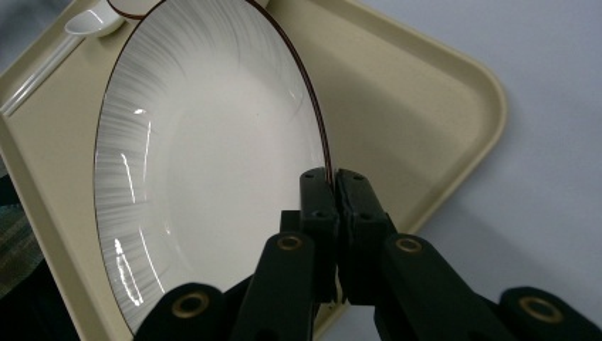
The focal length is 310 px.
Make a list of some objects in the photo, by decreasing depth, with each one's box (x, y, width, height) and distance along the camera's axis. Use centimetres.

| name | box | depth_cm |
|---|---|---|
| white spoon | [64, 0, 60, 37] | 28.8 |
| beige tray | [0, 0, 505, 340] | 17.5 |

